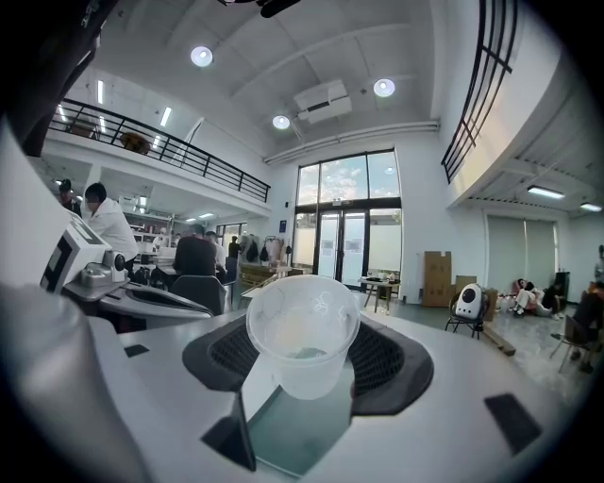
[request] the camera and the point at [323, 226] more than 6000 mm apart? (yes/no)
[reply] no
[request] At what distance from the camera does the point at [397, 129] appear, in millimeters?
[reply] 2951 mm
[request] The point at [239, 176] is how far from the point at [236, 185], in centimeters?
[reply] 30.0 cm
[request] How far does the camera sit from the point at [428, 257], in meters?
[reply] 2.561 m
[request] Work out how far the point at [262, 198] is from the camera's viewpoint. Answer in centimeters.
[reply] 499.6 cm
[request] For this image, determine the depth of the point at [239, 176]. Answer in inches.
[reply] 161.6 in
